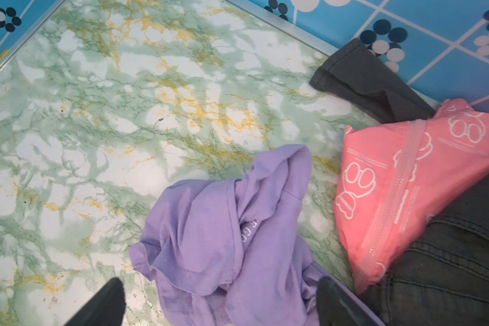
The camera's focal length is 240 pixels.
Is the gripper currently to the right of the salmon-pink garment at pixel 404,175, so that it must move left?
no
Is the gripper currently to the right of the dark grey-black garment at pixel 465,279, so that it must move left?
no
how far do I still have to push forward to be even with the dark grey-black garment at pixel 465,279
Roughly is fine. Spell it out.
ten centimetres
